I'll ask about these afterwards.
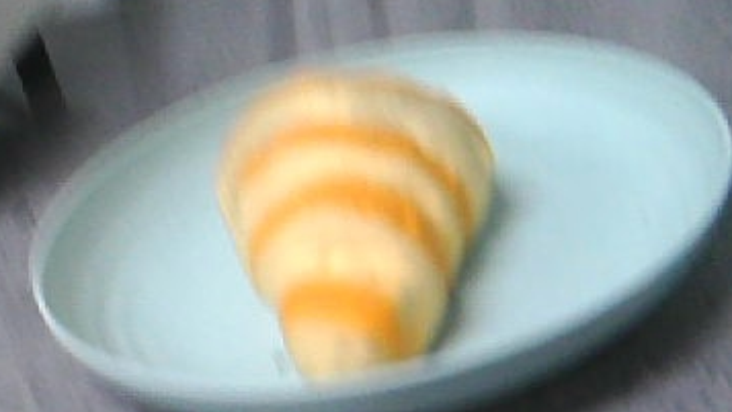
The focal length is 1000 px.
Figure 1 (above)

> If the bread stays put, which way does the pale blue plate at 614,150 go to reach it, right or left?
Left.
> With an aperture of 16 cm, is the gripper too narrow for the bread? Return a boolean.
False
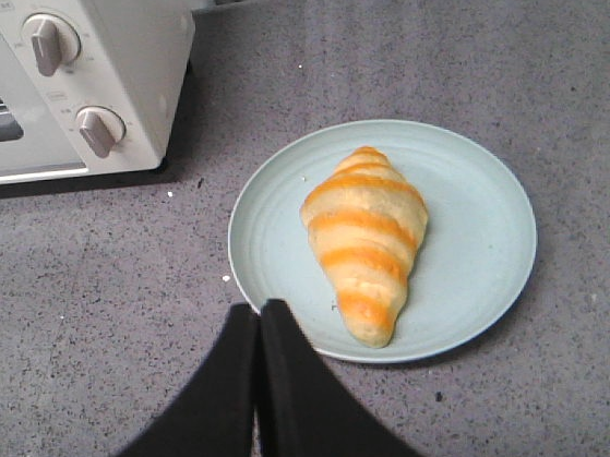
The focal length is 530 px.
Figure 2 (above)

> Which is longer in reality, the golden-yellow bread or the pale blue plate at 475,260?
The pale blue plate.
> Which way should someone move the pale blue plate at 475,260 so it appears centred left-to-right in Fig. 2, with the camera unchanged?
Left.
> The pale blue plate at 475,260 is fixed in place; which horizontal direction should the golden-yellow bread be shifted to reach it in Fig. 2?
Right.
